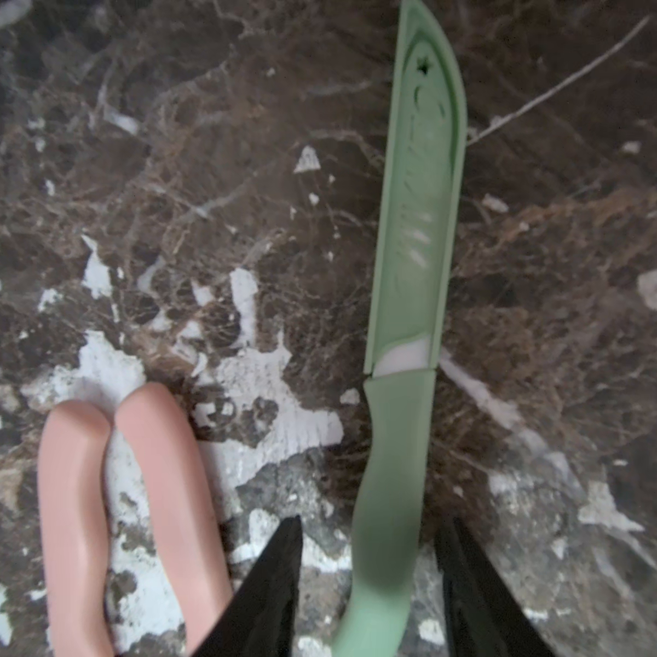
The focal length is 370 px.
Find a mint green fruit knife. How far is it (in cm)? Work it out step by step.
Pixel: (428, 103)
Opposite edges: (369, 327), (440, 335)
Size in pixels = √((440 - 369)² + (335 - 327)²) = 71 px
True size ≈ 1.9 cm
Distance from the camera = focal length × true size / size in pixels = 370 × 1.9 / 71 = 9.9 cm
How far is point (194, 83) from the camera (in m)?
0.102
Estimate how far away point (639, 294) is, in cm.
9.5
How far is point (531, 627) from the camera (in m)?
0.061
